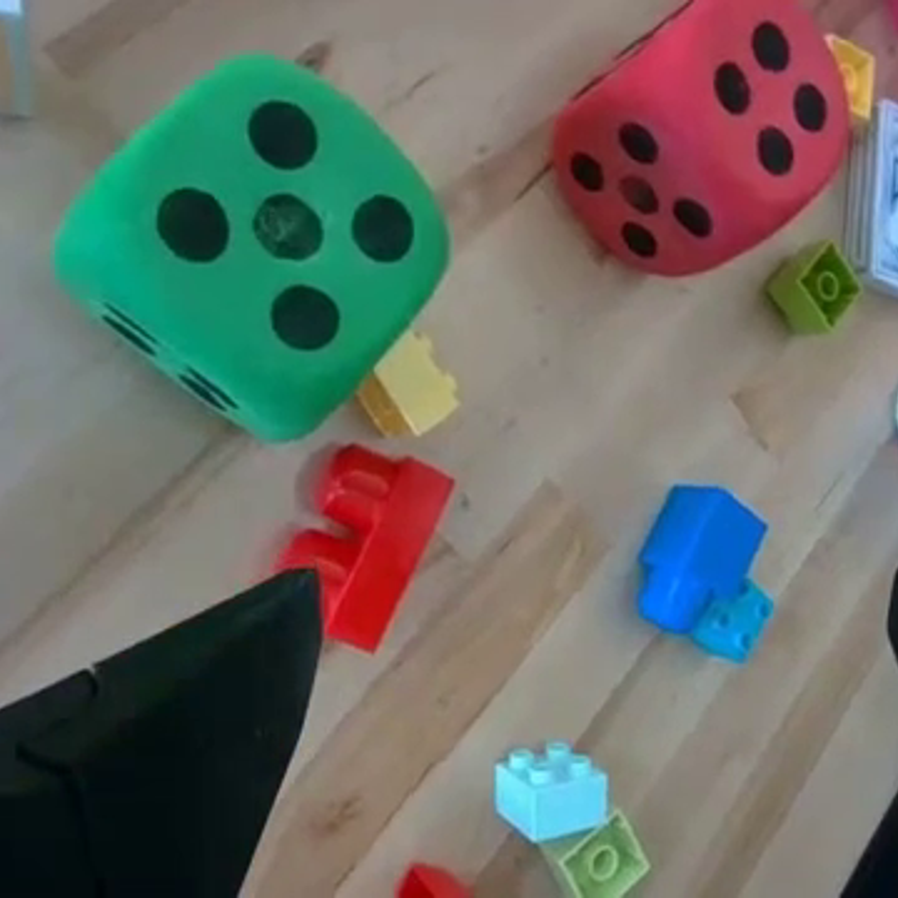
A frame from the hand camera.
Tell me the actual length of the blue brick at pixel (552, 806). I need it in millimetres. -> 43
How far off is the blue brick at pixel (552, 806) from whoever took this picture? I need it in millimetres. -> 295
